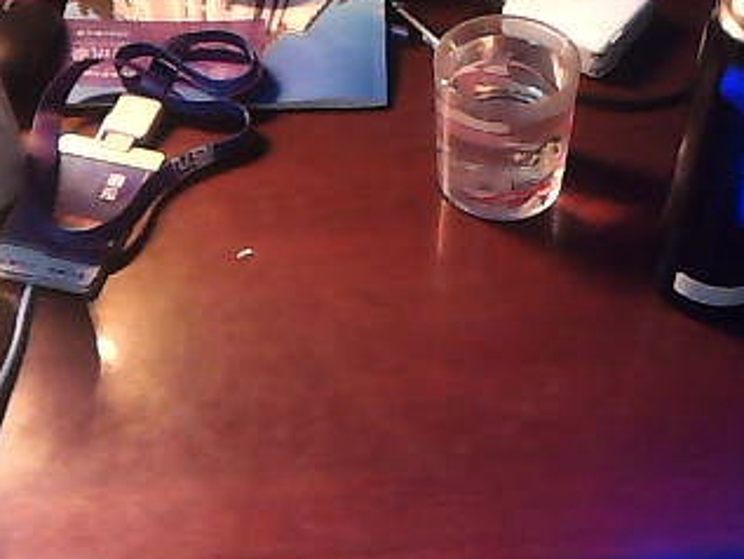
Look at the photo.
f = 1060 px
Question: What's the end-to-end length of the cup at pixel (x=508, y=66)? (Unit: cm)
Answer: roughly 11 centimetres

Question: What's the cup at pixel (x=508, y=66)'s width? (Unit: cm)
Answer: roughly 7 centimetres

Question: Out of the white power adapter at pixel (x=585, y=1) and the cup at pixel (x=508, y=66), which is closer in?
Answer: the cup

